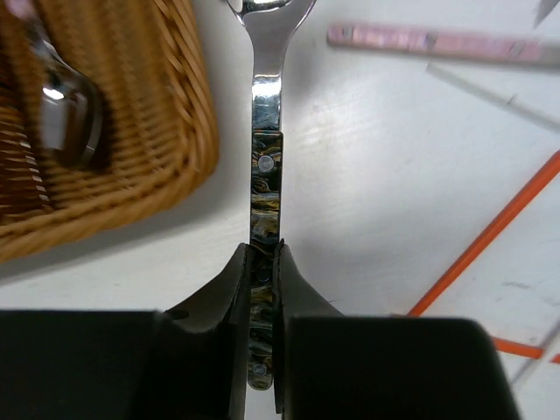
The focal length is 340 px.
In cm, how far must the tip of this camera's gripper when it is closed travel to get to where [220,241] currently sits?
7.7

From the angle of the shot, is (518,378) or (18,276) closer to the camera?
(518,378)

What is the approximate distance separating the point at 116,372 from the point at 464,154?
0.713 ft

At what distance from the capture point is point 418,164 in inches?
8.06

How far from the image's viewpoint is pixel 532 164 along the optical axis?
19.9 cm

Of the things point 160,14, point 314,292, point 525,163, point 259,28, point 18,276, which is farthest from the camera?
point 18,276

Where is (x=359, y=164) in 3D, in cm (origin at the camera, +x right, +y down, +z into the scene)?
(4.8, -3.0, 20.7)

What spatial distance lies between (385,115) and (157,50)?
140mm

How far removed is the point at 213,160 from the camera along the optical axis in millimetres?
161

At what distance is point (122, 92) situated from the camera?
0.205 metres

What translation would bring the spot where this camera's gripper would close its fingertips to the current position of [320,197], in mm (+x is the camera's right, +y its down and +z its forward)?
(31, -28, 62)

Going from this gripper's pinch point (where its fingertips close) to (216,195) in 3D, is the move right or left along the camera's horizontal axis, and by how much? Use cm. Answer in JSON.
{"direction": "left", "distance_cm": 3.4}

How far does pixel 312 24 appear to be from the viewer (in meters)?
0.201

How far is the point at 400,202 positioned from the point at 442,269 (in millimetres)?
49

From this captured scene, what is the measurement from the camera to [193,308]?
0.080 metres

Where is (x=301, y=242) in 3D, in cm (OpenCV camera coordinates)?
(1.3, 1.7, 21.5)

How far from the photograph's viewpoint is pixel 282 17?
130 millimetres

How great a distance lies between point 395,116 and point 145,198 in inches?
5.79

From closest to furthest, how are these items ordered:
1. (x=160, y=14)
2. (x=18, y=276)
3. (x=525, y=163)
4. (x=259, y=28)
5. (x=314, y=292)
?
(x=314, y=292)
(x=259, y=28)
(x=160, y=14)
(x=525, y=163)
(x=18, y=276)

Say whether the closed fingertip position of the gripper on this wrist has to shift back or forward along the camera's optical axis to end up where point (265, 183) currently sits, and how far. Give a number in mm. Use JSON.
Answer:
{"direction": "back", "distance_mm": 21}

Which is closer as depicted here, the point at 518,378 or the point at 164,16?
the point at 164,16

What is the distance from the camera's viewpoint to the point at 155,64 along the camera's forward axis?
0.663ft

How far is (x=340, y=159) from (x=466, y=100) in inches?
3.17

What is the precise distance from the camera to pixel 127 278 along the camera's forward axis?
0.226 metres

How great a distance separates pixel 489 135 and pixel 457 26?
0.214 feet

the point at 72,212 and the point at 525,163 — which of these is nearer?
the point at 72,212

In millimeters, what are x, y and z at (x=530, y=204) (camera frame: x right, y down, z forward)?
(149, -6, 201)
